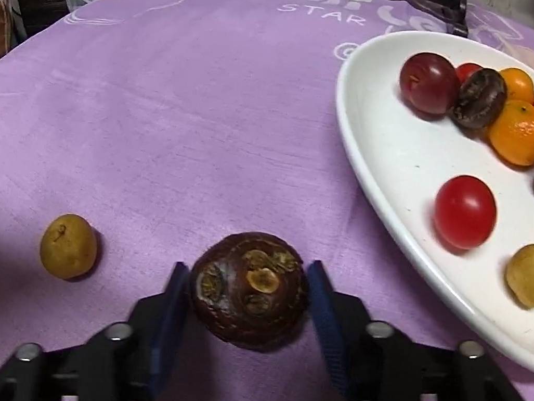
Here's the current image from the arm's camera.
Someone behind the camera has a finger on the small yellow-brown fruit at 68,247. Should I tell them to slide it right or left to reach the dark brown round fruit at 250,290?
right
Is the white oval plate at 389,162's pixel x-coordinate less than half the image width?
no
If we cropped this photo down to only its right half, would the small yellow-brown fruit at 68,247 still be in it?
no
